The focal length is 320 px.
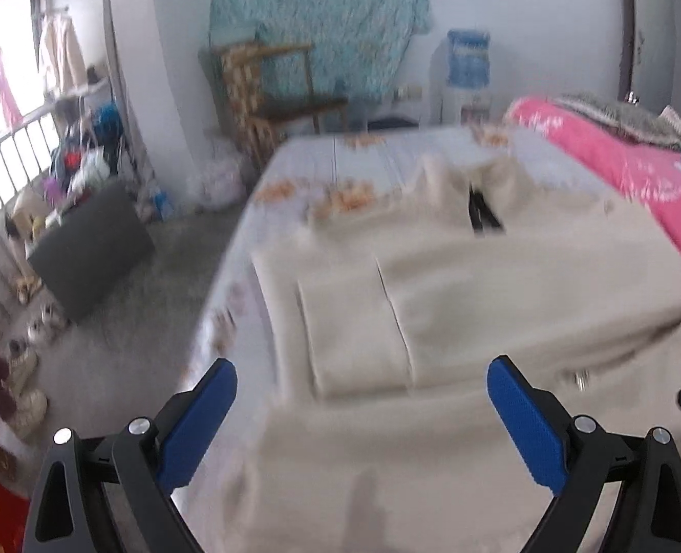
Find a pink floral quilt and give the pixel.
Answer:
[657,194]

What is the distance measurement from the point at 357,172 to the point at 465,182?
0.670 feet

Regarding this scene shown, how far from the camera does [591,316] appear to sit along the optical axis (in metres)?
0.192

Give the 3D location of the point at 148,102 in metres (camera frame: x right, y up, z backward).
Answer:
(-1.014, 0.893, -1.224)

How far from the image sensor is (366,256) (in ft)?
0.959

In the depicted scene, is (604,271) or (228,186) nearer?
(604,271)

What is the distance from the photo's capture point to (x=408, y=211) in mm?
348

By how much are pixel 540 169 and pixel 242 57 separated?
5.128 feet

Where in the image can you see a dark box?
(89, 250)

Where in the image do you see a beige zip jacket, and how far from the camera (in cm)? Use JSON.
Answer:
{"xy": [463, 307], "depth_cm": 23.7}

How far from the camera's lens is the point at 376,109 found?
1.808 meters

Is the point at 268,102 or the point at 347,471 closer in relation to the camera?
the point at 347,471

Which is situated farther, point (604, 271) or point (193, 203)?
point (193, 203)

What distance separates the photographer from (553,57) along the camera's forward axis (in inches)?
54.22

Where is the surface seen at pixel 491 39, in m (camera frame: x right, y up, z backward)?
(0.921, 1.503, -1.391)

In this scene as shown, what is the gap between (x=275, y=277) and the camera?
11.24 inches

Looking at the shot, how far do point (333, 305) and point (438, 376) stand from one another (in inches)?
3.95

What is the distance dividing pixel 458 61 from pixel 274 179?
5.333 feet

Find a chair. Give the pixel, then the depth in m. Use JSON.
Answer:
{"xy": [278, 87], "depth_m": 1.698}

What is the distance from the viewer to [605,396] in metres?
0.152

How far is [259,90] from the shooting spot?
1.587 metres
